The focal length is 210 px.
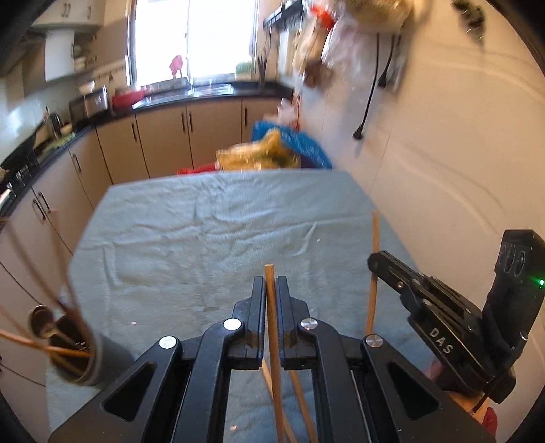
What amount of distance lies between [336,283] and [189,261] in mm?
243

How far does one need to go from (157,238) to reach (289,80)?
1412 mm

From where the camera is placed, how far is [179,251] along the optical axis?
1.108 ft

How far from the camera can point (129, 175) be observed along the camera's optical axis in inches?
52.42

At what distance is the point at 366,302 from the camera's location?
0.294m

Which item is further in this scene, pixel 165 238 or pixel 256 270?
pixel 165 238

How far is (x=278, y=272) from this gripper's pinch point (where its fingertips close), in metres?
0.201

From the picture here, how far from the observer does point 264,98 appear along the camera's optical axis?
117.9 cm

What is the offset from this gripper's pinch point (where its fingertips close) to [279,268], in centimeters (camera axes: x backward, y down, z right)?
(-20.2, 3.0, 1.5)

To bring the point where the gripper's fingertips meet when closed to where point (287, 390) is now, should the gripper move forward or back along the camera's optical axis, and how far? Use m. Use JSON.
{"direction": "forward", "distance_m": 0.068}

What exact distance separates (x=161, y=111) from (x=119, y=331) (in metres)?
1.348

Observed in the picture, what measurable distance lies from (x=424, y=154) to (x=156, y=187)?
0.672 metres

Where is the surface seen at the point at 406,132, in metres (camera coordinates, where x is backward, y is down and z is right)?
(-0.423, -0.253, 0.357)

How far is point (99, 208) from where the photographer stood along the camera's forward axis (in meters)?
0.397

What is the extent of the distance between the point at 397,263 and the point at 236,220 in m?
0.308

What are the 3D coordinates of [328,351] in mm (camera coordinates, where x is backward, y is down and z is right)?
(-62, 43, 20)

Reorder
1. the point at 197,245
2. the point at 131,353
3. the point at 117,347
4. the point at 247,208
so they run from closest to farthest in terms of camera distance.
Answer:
the point at 117,347 < the point at 131,353 < the point at 197,245 < the point at 247,208

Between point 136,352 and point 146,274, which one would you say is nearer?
point 136,352

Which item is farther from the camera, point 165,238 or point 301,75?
point 301,75

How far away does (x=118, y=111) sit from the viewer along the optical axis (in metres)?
1.056

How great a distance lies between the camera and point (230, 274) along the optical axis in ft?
1.043

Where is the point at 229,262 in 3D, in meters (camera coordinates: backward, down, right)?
(-0.333, 0.056, -0.067)

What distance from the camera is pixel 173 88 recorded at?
1.380 meters

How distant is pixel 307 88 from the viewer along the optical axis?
96.2cm

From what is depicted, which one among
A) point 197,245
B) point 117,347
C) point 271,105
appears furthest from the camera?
point 271,105

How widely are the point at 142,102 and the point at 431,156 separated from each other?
1.746 m

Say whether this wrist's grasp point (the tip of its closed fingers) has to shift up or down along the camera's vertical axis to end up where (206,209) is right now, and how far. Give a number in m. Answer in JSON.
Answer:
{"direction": "up", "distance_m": 0.074}
